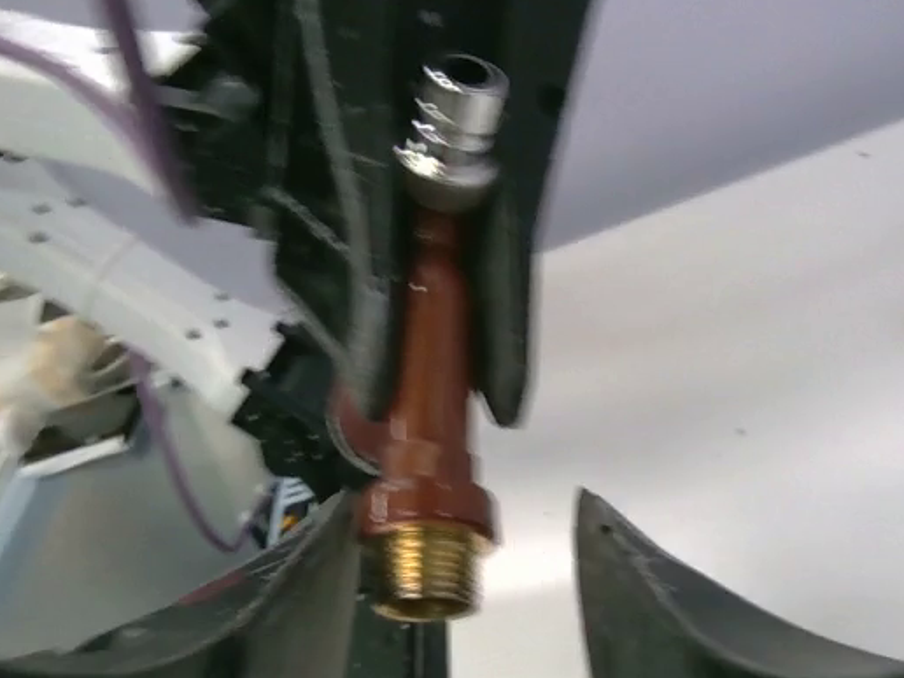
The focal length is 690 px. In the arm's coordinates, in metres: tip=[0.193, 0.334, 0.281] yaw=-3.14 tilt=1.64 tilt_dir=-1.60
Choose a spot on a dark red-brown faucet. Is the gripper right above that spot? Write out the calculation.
Dark red-brown faucet: at (426, 517)
Spot straight below the gripper: (469, 510)
Error right in the image ~ 0.000 m
Error up in the image ~ -0.017 m
Image right, in the arm's axes = (cos(yaw), sin(yaw)) = (cos(-3.14), sin(-3.14)) = (-1.000, -0.002)
Image up, in the arm's axes = (-sin(yaw), cos(yaw)) = (0.002, -1.000)
Move = error right * image right + error up * image up = 0.000 * (-1.000, -0.002) + (-0.017) * (0.002, -1.000) = (0.000, 0.017) m
New position = tip + move = (0.193, 0.334) + (0.000, 0.017) = (0.193, 0.351) m
Distance to move = sqrt(0.000**2 + 0.017**2) = 0.017 m
Lined up (within 0.02 m)? 0.017 < 0.02, so yes
